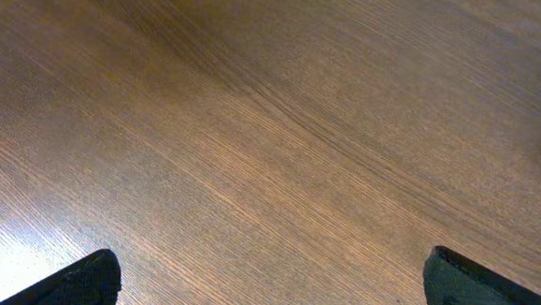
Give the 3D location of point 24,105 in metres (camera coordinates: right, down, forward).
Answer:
(-0.256, -0.049, 0.320)

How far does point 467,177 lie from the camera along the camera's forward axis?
0.308 metres

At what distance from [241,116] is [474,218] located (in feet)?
0.843

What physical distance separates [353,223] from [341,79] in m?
0.160

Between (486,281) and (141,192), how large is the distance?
0.283 m

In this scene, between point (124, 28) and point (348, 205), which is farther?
point (124, 28)

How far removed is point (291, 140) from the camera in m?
0.316

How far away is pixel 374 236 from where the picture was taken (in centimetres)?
28.5

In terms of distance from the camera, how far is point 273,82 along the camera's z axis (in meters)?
0.339

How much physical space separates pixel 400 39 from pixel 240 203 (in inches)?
10.76

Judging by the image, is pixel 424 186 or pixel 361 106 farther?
pixel 361 106

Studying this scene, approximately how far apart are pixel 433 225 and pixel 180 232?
0.242m

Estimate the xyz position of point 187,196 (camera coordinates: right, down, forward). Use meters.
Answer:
(-0.080, 0.043, 0.293)

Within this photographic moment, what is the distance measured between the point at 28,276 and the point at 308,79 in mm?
327

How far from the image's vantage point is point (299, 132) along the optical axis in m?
0.319

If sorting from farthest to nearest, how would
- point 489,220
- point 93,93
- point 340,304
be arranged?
point 93,93, point 489,220, point 340,304

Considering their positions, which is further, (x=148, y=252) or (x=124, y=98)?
(x=124, y=98)

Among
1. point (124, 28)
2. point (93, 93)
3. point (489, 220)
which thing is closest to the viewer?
point (489, 220)

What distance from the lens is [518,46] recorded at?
0.368 metres

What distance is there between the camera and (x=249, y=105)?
328mm

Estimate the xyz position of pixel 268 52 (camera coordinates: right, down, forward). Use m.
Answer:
(-0.002, -0.115, 0.353)

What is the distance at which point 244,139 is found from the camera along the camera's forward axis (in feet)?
1.031

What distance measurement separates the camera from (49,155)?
30.3 cm
